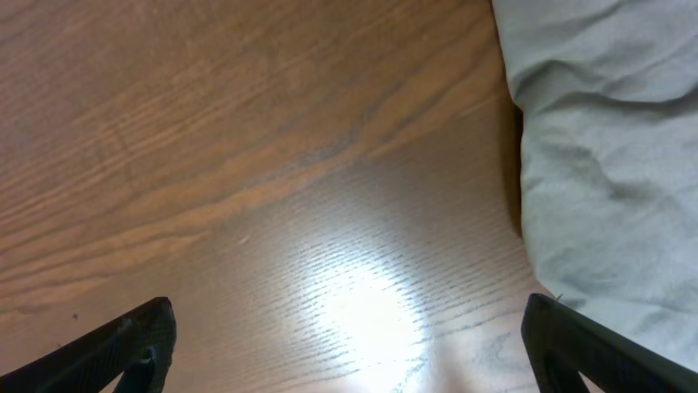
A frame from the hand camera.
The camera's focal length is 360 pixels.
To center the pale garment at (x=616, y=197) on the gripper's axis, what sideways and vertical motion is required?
right 6.8 inches, down 0.9 inches
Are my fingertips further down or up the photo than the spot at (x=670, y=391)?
up
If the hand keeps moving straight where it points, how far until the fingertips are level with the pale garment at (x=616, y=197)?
5.2 inches
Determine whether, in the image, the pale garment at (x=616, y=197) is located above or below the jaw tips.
above
